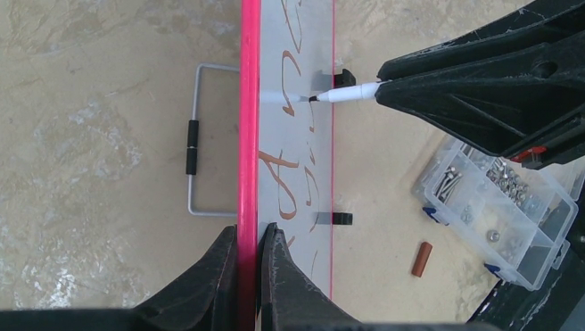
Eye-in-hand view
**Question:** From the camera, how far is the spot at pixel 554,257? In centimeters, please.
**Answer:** about 49.5 cm

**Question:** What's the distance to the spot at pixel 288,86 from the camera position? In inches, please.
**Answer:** about 7.0 in

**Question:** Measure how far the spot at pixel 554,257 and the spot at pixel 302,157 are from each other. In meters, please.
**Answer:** about 0.444 m

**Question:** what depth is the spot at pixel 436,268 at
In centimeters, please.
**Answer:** about 47.7 cm

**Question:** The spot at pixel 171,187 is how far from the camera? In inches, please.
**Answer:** about 14.7 in

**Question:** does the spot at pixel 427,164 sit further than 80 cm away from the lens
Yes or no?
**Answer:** no

